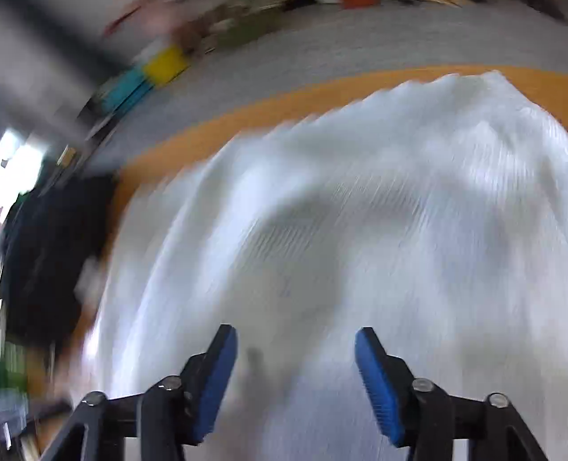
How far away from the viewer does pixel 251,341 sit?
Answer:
Approximately 5.6 in
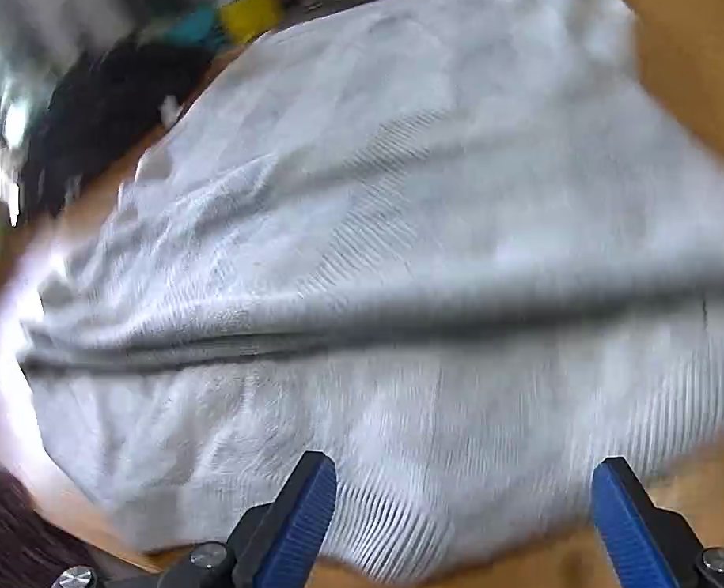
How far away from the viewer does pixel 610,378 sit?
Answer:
Approximately 6.5 in
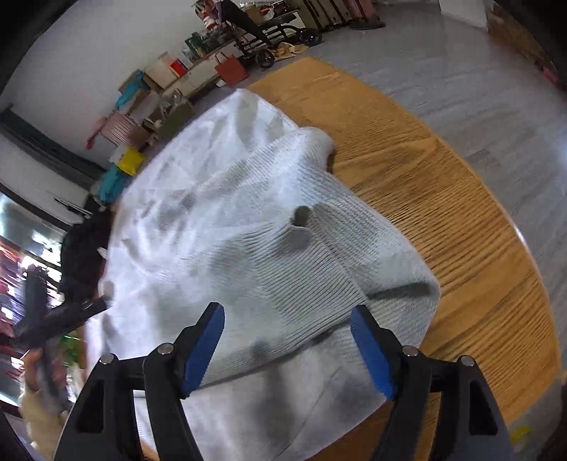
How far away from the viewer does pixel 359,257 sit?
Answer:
Approximately 6.3 in
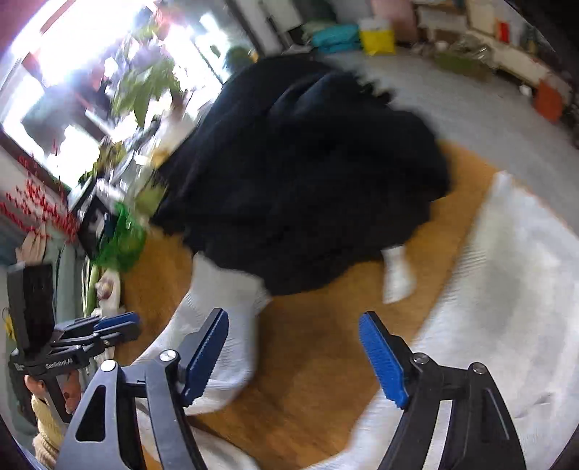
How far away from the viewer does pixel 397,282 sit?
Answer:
Approximately 6.6 in
